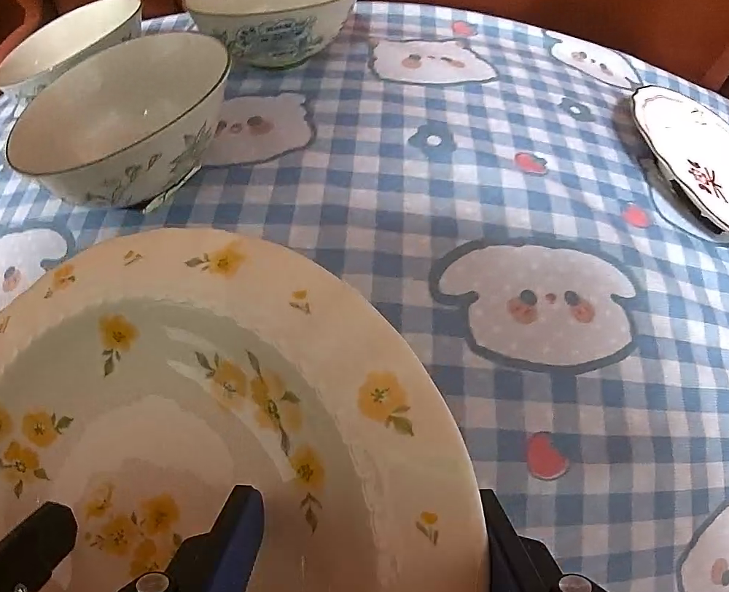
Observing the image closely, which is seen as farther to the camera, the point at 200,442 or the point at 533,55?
the point at 533,55

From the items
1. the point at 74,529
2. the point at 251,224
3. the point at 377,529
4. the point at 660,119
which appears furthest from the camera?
the point at 660,119

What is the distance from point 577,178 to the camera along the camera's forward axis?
0.27 m

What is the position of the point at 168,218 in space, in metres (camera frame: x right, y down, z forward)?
(-0.109, -0.047, 0.234)

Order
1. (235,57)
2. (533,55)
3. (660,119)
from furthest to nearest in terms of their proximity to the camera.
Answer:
(533,55), (660,119), (235,57)

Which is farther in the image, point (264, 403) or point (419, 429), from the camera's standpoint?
point (264, 403)

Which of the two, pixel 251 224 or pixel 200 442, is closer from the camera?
pixel 200 442

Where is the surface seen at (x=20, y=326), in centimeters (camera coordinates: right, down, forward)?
(-12.2, 0.4, 12.6)

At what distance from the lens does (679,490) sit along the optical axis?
17.2 centimetres

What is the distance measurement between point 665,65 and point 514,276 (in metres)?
0.39

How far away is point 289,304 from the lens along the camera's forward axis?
118mm

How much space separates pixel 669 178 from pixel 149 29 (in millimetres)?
477

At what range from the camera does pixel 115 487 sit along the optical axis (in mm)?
123

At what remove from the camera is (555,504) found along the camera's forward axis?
0.17 metres

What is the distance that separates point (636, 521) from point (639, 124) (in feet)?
0.85

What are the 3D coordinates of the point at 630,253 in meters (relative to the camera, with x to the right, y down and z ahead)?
(0.161, -0.033, 0.240)

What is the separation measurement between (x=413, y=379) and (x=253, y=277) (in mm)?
53

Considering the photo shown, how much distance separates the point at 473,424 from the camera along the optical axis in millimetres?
185

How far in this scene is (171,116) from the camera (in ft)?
0.74

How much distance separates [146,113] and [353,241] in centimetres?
14.7

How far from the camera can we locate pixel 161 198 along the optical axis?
237 mm

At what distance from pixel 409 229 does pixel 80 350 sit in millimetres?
167

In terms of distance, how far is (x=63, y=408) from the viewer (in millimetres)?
130
